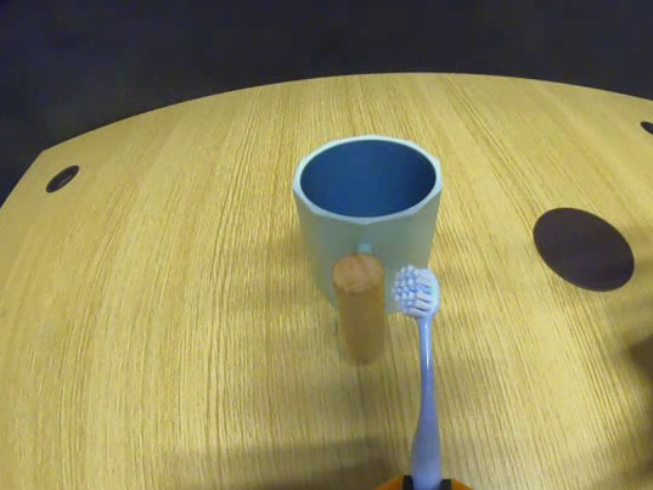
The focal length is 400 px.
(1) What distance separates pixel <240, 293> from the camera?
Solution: 30.0 cm.
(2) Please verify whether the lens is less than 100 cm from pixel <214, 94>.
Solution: Yep.
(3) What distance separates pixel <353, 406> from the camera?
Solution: 22.4 cm.
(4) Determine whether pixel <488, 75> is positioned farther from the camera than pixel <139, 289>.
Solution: Yep.
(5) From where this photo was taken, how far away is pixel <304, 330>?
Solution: 26.8 cm.
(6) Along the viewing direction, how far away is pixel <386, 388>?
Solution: 22.9 cm.
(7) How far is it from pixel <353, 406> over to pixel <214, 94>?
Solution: 54.7 cm.
